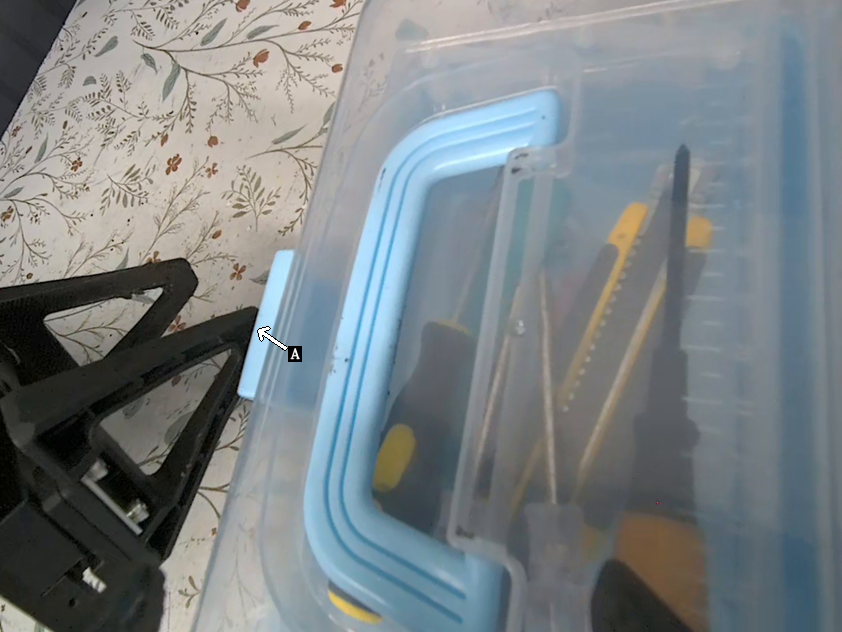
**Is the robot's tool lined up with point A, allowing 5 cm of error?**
yes

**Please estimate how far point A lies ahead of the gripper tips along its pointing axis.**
around 9.2 cm

